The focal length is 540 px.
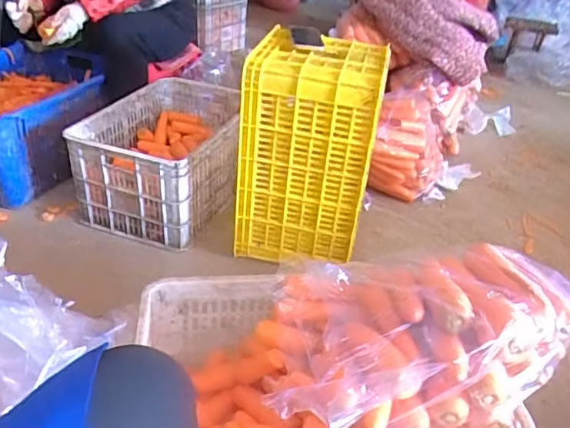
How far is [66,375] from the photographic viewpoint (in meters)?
0.48

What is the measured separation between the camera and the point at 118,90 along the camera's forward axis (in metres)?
1.88

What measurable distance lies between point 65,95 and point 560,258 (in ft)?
4.98

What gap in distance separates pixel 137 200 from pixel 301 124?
0.48 m

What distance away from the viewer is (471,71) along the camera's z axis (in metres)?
1.84

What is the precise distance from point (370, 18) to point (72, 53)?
1026 millimetres

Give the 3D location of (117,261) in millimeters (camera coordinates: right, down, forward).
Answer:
(-452, 128, 1458)

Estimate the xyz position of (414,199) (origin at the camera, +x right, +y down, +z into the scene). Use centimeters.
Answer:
(41.6, -4.6, 173.9)

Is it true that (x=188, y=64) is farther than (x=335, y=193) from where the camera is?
Yes

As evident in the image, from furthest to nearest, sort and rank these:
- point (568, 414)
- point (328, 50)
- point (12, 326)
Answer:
point (328, 50) > point (568, 414) > point (12, 326)

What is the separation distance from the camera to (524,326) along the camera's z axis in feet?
2.15

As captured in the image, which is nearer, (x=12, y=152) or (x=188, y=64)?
(x=12, y=152)

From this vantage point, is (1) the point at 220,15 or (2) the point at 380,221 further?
(1) the point at 220,15

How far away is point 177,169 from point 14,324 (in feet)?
2.02

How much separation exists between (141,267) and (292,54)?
0.69 m

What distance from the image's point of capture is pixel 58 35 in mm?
1609

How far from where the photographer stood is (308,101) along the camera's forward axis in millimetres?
1145

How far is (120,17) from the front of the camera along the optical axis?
5.453 ft

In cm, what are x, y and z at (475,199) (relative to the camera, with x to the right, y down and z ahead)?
(61.7, -4.6, 175.6)

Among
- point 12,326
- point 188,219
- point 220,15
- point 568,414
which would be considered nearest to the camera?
point 12,326

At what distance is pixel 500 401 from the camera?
2.213ft

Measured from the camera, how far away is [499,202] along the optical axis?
71.37 inches

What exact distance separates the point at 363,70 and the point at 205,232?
67.0 centimetres
